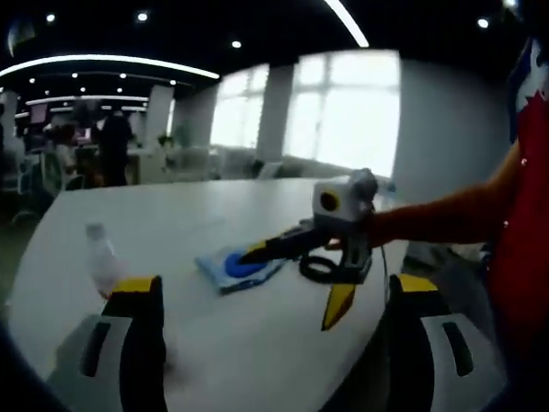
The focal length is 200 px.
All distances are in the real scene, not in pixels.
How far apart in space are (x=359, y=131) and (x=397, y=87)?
82.1cm

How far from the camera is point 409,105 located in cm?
168.5

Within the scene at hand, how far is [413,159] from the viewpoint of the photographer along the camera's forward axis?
180.4 cm

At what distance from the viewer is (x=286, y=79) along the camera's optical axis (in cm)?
280.3

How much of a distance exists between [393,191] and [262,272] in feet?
4.725

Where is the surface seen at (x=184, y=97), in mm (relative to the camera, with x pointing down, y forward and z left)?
(-3700, 5413, 3116)

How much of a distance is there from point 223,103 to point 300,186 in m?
3.622

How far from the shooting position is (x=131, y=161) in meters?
2.488

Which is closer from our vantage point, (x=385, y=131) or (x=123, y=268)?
(x=123, y=268)

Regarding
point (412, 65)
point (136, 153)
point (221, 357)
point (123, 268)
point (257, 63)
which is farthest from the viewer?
point (257, 63)

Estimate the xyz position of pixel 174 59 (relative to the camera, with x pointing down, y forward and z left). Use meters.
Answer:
(-3.185, 2.945, 2.226)

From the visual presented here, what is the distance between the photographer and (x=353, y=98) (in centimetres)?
217.4

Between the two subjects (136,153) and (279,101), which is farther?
(279,101)

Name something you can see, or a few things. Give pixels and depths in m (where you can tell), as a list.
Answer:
- water bottle (99, 256)
- tabletop (156, 219): 0.587 m

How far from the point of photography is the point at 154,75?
3530mm

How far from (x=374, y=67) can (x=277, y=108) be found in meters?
1.770

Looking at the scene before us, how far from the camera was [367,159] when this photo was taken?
221.8 centimetres

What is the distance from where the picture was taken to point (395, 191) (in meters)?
2.016
